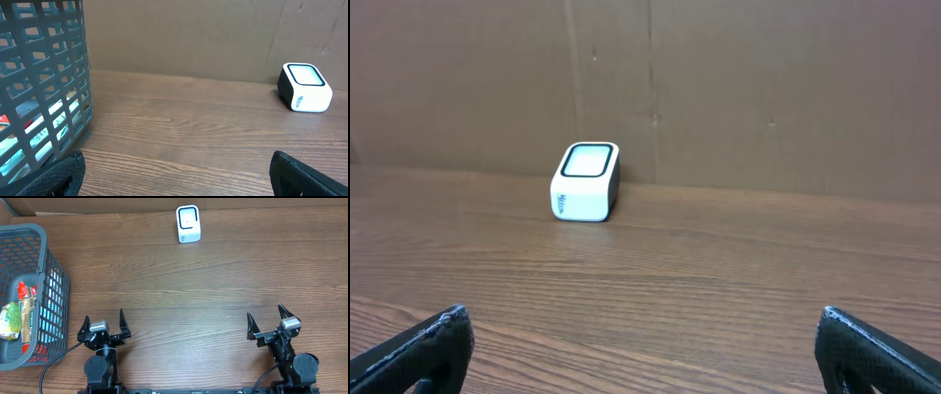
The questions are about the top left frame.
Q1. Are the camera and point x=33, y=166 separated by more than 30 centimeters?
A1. No.

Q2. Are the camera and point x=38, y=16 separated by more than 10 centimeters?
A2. Yes.

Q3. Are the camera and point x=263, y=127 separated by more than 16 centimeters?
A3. Yes.

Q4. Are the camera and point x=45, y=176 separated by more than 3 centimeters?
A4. Yes.

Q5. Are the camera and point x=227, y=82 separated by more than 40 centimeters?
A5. Yes.

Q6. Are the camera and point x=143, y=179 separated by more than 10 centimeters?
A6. Yes.

